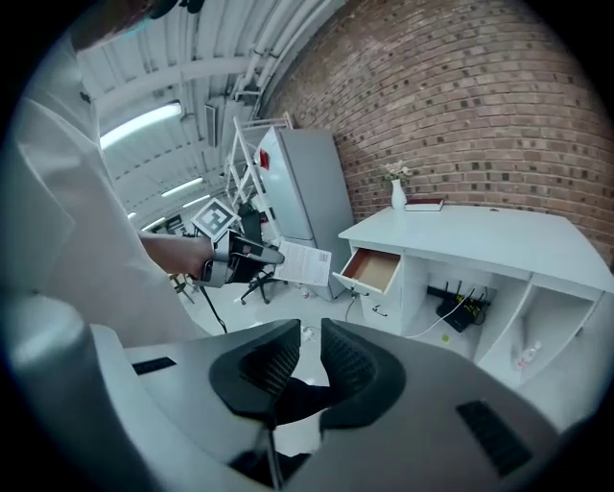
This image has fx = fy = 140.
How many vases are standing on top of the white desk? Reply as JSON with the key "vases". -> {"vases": 1}
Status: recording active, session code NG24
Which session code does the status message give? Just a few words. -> Session code NG24
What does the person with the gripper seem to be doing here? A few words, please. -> Handling a sheet of paper near a desk
What's the camera depth reading for point (261, 209), in meters? Tell me briefly. -> Close to 1.780 m.
Tell me if point (246, 297) is nearer to the camera than 4 m. -> Yep
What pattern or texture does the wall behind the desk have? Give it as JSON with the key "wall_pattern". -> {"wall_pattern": "brick"}
Give the depth of point (269, 258) relative to the camera. (Unit: meters) Tell me briefly. -> Maybe 0.298 m.
Compute the depth of the spot seen at (305, 263) in camera coordinates. (Unit: meters) Tell me briefly. -> 0.333 m.
